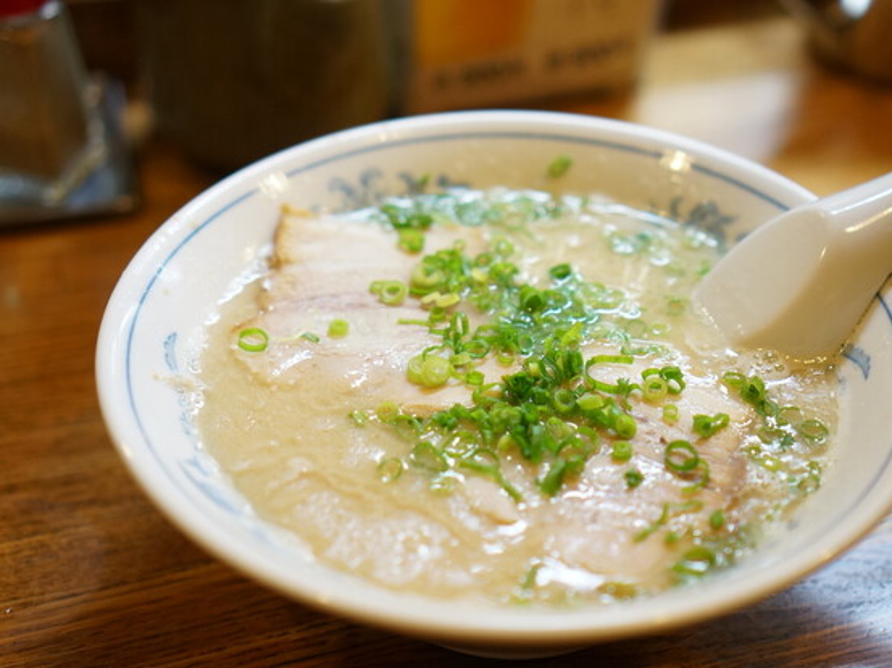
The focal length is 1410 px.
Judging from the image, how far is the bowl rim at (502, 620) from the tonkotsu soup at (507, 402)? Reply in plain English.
Roughly 83 mm.
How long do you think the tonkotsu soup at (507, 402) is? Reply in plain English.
That's around 163 mm.
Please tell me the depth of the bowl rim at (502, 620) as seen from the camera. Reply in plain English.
About 289 mm.
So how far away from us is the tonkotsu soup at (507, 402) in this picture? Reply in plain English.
Its depth is about 361 mm.
